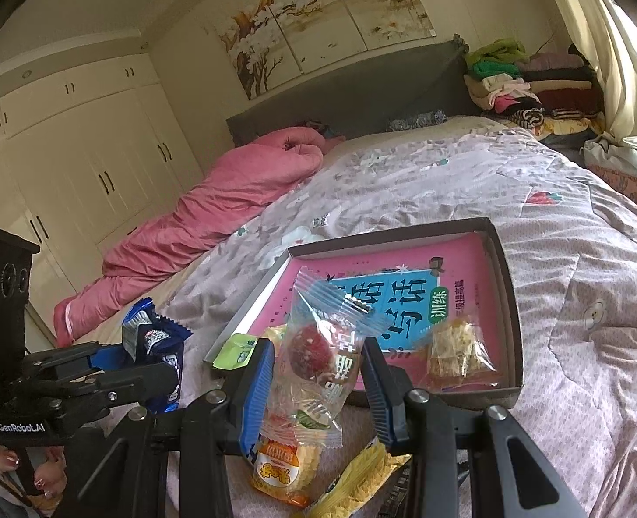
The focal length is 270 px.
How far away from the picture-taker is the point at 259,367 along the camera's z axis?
94 millimetres

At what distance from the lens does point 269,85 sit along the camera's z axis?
2.086 metres

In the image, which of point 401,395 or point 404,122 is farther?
point 404,122

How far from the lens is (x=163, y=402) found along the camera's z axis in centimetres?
11.7

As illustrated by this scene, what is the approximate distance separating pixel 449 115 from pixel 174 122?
2.757 meters

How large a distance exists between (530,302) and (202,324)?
1.398ft

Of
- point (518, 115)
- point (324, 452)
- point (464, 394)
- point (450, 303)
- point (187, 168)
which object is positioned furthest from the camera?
point (187, 168)

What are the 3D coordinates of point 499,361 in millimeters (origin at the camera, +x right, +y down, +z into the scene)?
(139, 76, 160)

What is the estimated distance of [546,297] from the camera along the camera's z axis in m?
0.179

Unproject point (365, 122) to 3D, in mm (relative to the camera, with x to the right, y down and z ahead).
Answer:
(357, -1046, 1841)

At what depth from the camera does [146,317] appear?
131 mm

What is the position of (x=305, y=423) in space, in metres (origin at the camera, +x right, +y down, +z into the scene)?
(-0.006, 0.075, 0.107)

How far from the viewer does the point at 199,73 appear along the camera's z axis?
213.7 cm

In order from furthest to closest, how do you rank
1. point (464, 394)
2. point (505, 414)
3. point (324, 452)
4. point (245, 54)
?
point (245, 54) > point (324, 452) > point (464, 394) > point (505, 414)

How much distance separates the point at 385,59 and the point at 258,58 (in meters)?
1.174

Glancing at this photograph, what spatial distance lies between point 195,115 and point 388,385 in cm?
316.2

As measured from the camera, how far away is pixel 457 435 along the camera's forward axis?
0.196 ft

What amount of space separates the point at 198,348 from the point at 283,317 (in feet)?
0.407

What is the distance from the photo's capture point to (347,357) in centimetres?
10.0

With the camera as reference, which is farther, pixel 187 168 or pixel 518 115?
pixel 187 168

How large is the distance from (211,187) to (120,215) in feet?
6.044

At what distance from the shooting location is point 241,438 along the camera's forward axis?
63 mm

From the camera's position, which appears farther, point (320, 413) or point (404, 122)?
point (404, 122)
